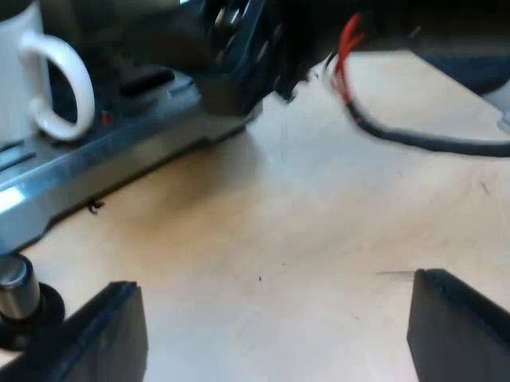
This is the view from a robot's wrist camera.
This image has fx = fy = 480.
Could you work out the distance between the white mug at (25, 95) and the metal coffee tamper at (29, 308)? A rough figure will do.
14 centimeters

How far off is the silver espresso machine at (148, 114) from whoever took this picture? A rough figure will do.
39 centimeters

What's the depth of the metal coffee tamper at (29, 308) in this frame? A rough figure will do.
29 centimeters

